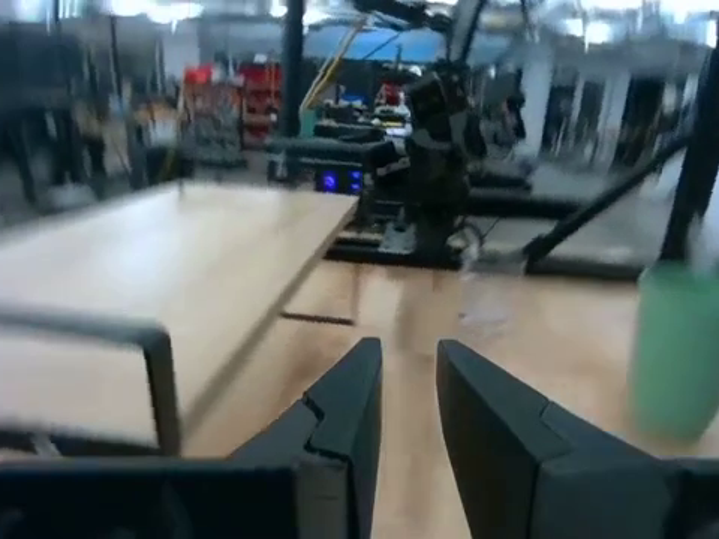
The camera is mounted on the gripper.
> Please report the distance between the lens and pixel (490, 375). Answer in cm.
About 8.4 centimetres.
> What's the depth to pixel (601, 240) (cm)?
Estimated at 76.0 centimetres.
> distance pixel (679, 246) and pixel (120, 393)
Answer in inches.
I get 30.9 inches.
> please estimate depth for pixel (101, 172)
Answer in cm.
Estimated at 412.7 centimetres.
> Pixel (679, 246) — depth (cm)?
Estimated at 70.8 centimetres.
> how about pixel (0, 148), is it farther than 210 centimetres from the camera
Yes.
